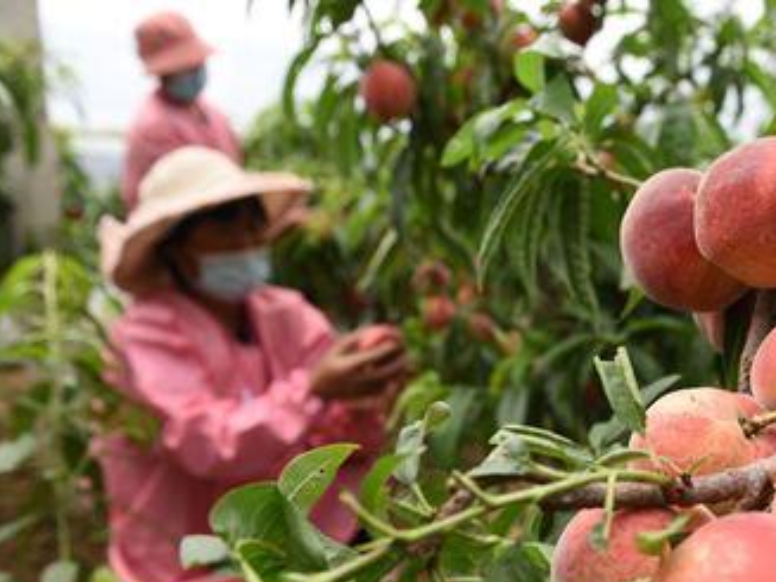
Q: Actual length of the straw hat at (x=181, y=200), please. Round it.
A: At its longest, the straw hat at (x=181, y=200) measures roughly 0.4 m.
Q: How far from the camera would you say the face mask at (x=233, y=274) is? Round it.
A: The range from the camera to the face mask at (x=233, y=274) is 3.3 m.
